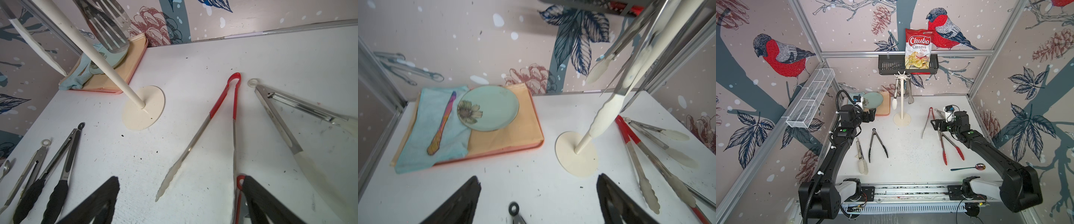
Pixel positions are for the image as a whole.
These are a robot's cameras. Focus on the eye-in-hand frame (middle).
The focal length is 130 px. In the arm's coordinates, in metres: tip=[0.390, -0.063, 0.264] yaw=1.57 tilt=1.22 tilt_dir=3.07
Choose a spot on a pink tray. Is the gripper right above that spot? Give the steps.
Pink tray: pixel (532, 147)
Going straight down, the gripper lands at: (515, 215)
Gap right in the picture ≈ 0.035 m
Gap up in the picture ≈ 0.153 m
Picture right, in the arm's axes = (cos(yaw), sin(yaw)) = (cos(1.57), sin(1.57)) = (0.001, 1.000)
Picture up, in the arm's axes = (-sin(yaw), cos(yaw)) = (-1.000, 0.001)
Move = gap right * picture right + gap up * picture up = 0.035 * (0.001, 1.000) + 0.153 * (-1.000, 0.001) = (-0.153, 0.035) m
New position = tip + move = (0.390, -0.063) + (-0.153, 0.035) = (0.237, -0.028) m
Distance to move = sqrt((-0.153)^2 + 0.035^2) = 0.157 m
Lined up (within 0.02 m)? 0.157 >= 0.02, so no
